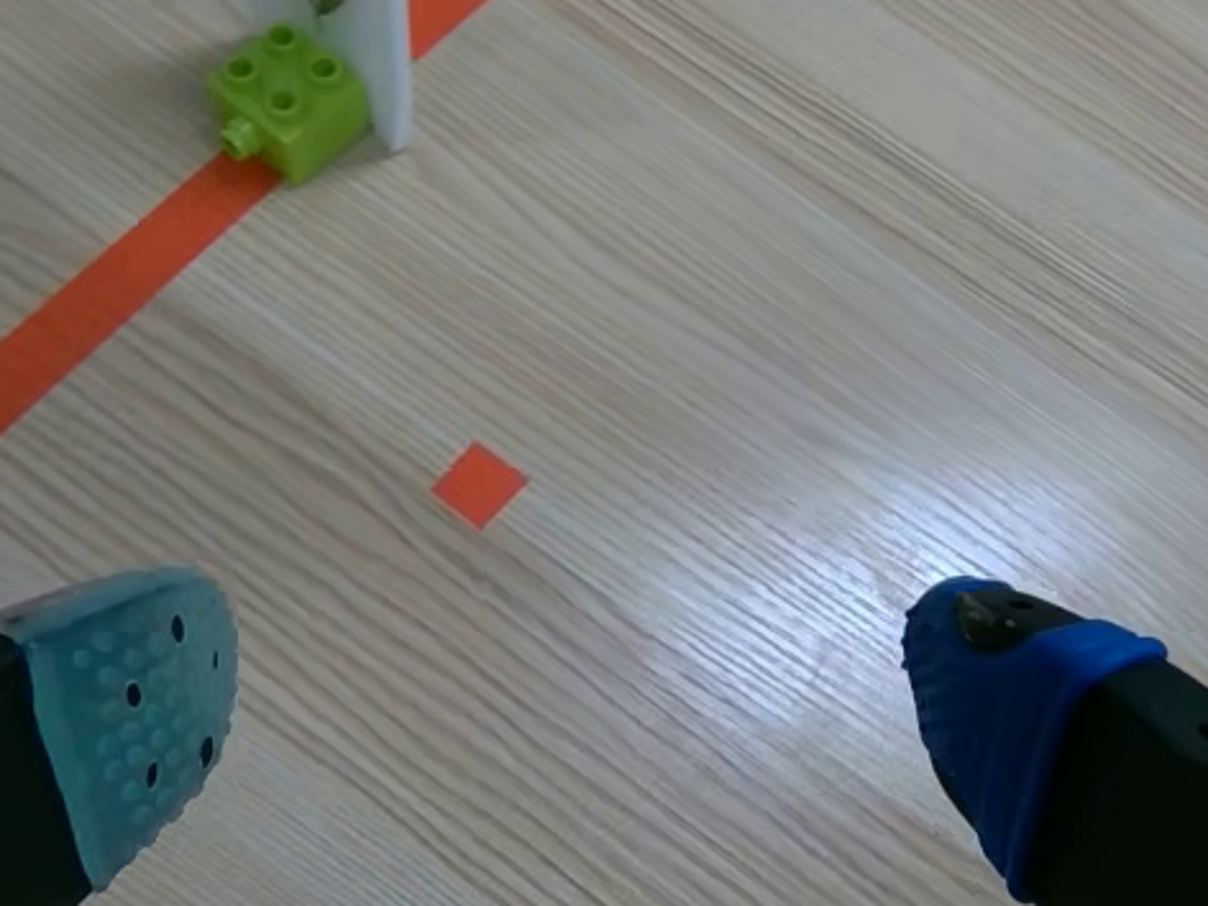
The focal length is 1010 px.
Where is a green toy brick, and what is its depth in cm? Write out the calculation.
Location: (293, 103)
Endpoints: (228, 149), (341, 60)
Size in the image = sqrt((341 - 228)**2 + (149 - 60)**2) = 144 px
Actual size ~ 4.3 cm
Depth = focal length * actual size / size in the image = 1010 * 4.3 / 144 = 30.2 cm
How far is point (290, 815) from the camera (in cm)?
24.8
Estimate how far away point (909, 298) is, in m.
0.331
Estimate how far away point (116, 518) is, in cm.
26.2
